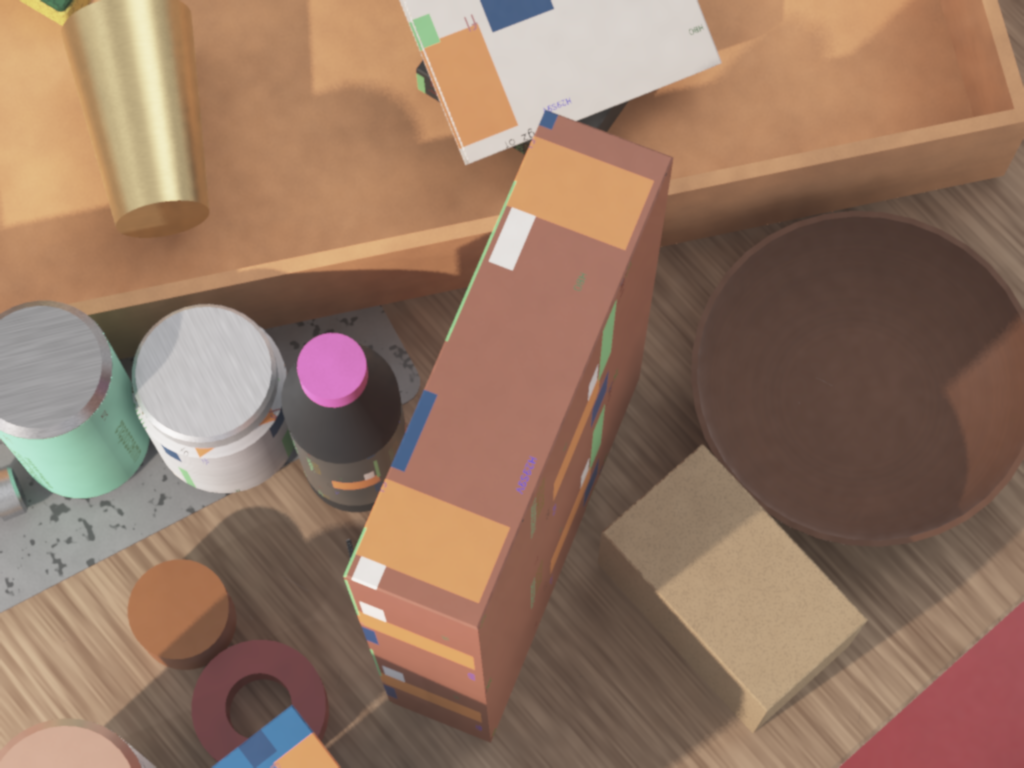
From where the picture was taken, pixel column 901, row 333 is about 121 centimetres away.
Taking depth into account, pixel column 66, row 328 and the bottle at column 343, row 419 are 14 centimetres apart.
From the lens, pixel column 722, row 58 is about 125 centimetres away.
